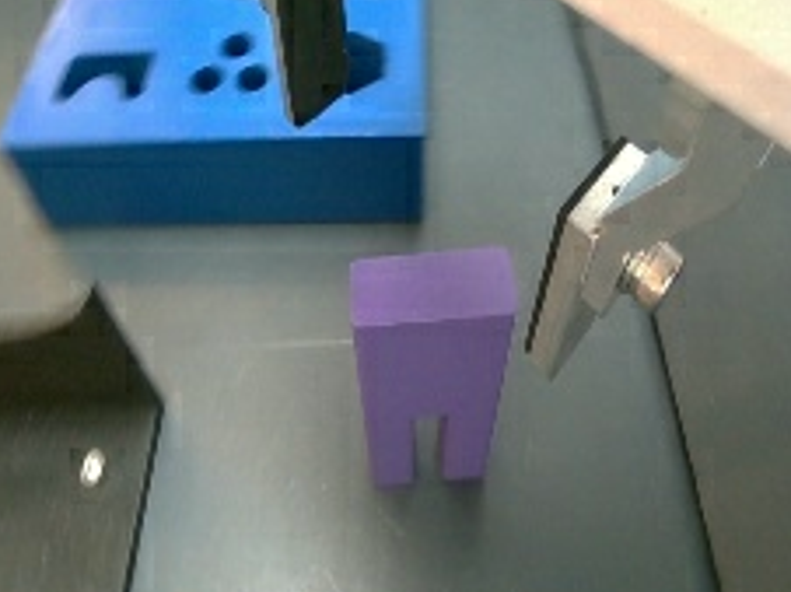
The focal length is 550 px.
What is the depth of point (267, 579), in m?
0.234
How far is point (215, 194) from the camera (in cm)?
30.7
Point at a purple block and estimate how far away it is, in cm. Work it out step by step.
Position in the image: (432, 331)
Edges: (359, 373), (506, 361)
Span in pixels = √((506 − 359)² + (373 − 361)²) = 147 px
Actual span ≈ 5.0 cm
Distance from the camera = focal length × actual span ÷ span in pixels = 550 × 5.0 ÷ 147 = 18.7 cm
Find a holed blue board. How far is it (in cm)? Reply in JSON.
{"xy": [148, 96], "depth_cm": 29.9}
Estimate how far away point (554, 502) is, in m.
0.246
